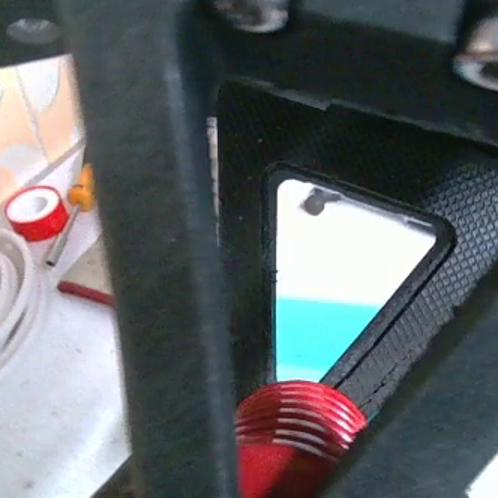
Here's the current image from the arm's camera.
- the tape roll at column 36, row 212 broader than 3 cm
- yes
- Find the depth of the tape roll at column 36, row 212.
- That's 54.2 cm.
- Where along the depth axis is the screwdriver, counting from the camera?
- The screwdriver sits about 54.9 cm away.
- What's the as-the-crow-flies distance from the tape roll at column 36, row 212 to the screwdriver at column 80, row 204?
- Around 4.0 cm.
